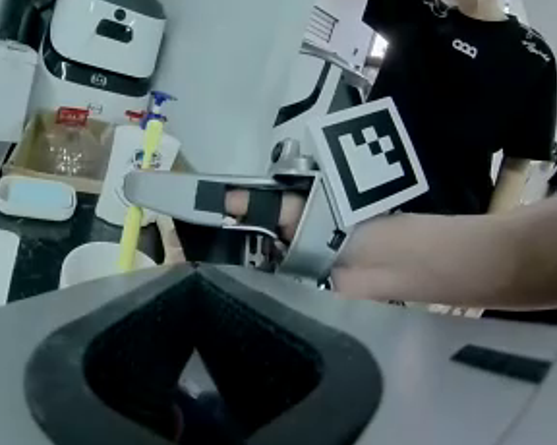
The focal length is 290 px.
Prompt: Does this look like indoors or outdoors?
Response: Indoors.

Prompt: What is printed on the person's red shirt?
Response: The shirt is black, with white markings.

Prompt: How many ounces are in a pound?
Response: 16 ounces.

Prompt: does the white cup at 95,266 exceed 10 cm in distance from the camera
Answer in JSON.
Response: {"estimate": true}

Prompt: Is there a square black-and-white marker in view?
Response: Yes, there is.

